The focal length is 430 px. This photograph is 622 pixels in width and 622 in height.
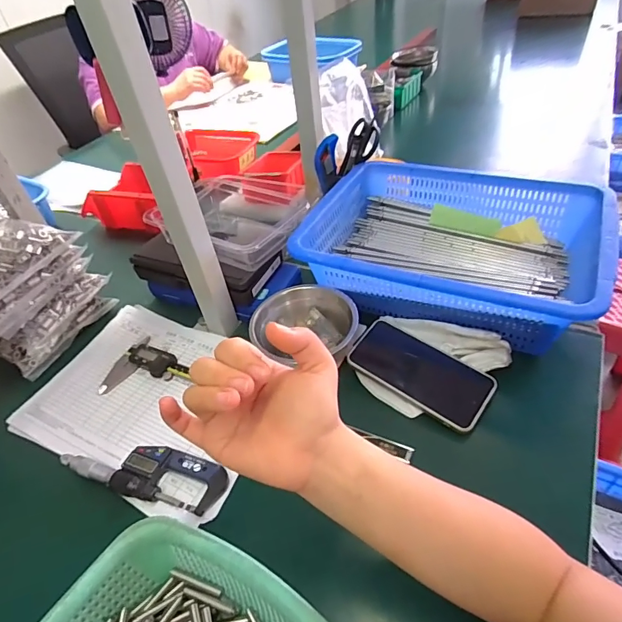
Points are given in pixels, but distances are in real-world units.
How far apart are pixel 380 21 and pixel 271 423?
2651 mm

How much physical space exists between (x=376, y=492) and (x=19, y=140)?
1648mm

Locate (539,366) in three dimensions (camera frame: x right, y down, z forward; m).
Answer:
(0.252, 0.063, 0.463)

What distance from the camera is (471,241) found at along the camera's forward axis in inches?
23.17

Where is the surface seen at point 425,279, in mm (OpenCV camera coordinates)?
(120, -31, 444)

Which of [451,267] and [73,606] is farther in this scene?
[451,267]

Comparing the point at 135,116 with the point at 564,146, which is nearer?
the point at 135,116

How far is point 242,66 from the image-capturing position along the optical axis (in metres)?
1.281

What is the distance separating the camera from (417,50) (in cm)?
115.2

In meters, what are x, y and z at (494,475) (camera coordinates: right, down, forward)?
(0.183, 0.165, 0.414)

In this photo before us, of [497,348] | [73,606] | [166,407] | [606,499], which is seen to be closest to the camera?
[166,407]

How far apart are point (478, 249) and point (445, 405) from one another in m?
0.237

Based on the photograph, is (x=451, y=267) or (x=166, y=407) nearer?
(x=166, y=407)

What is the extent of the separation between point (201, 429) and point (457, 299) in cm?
30.7

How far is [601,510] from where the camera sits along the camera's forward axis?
2.244 ft

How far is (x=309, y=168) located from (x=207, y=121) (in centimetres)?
60.0

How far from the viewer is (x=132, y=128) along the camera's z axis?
1.277 ft

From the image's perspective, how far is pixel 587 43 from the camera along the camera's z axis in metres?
1.380

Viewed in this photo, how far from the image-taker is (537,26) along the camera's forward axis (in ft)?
4.717

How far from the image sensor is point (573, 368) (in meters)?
0.460

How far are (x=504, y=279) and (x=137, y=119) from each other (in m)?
0.419

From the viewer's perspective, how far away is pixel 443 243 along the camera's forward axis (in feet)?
1.903

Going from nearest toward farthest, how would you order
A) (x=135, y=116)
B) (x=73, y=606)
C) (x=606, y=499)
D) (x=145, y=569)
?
(x=73, y=606) → (x=145, y=569) → (x=135, y=116) → (x=606, y=499)
